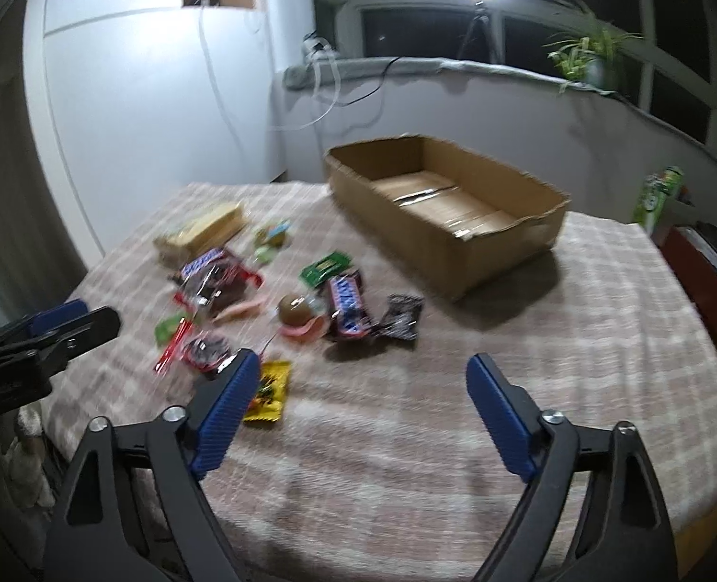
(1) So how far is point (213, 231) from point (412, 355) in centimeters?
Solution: 25.0
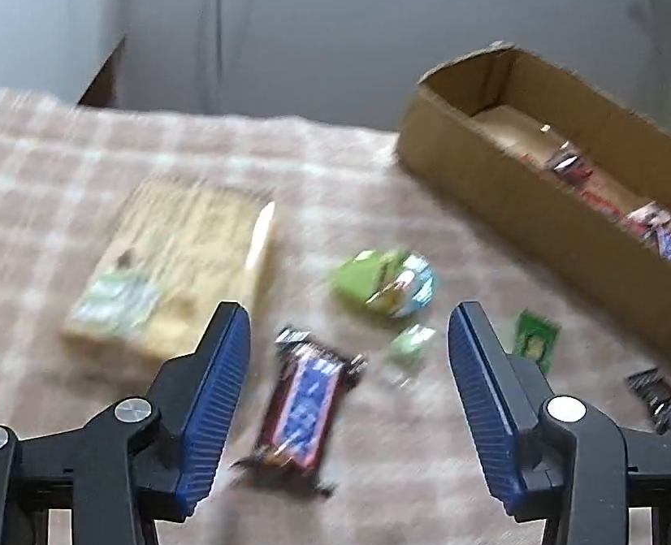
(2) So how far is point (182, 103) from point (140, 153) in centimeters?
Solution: 50.9
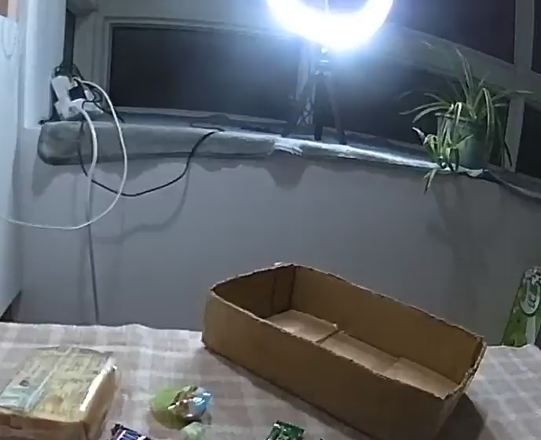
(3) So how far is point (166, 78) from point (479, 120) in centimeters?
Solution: 102.9
